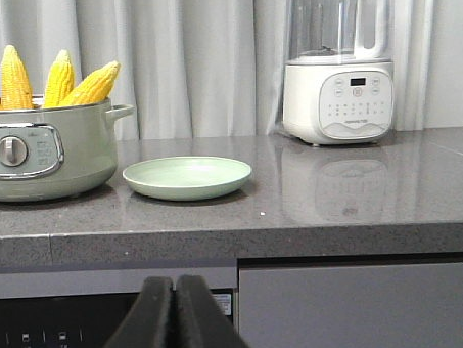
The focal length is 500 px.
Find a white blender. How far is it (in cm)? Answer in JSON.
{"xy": [337, 102], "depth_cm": 99.9}
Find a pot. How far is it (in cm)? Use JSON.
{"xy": [40, 154], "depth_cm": 67.5}
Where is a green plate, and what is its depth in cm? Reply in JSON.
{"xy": [174, 177], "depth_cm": 81.6}
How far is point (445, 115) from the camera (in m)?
1.226
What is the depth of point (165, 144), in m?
1.149
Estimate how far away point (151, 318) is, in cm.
9.4
